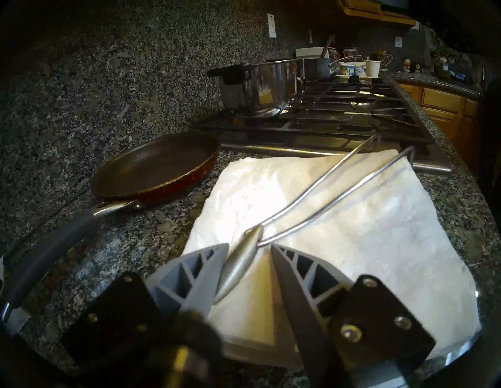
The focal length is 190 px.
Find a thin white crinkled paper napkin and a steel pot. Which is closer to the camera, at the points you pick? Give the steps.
Thin white crinkled paper napkin: at (383, 232), depth: about 10.8 cm
Steel pot: at (253, 88), depth: about 35.2 cm
Compare the depths: 10.8 < 35.2
Closer: thin white crinkled paper napkin
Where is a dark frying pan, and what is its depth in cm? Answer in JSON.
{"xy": [148, 174], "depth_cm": 30.6}
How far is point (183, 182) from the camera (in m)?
0.232
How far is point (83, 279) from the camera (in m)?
0.164
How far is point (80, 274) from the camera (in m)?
0.169
